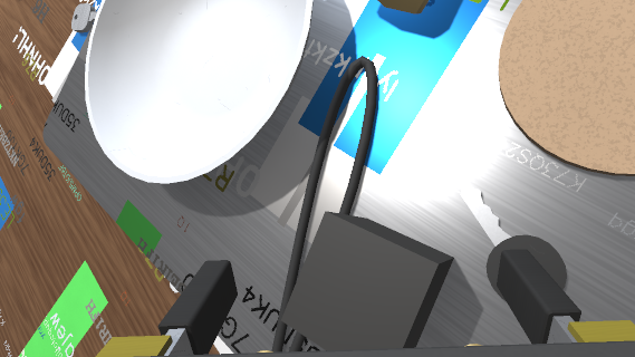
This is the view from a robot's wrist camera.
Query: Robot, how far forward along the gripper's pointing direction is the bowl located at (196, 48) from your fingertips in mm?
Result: 118mm ahead.
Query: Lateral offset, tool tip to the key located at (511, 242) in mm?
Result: Just about 53mm right.
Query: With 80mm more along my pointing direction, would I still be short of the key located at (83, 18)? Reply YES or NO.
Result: YES
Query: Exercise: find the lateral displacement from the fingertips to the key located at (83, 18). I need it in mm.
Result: Best guess: 199mm left.
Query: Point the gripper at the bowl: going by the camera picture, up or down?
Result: It's up.
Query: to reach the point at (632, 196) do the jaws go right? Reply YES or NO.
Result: YES
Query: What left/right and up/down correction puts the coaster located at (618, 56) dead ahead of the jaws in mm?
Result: 86mm right and 66mm up, then it's aligned.
